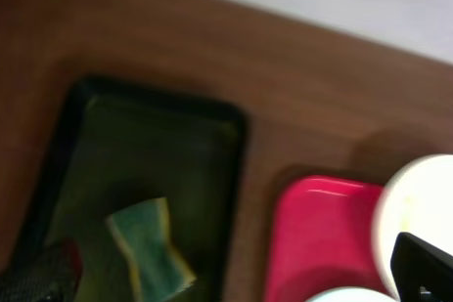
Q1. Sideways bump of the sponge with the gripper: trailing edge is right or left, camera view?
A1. Right

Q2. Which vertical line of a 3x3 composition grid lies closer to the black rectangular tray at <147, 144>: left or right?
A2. Left

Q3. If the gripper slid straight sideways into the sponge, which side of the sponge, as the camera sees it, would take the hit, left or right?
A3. Right

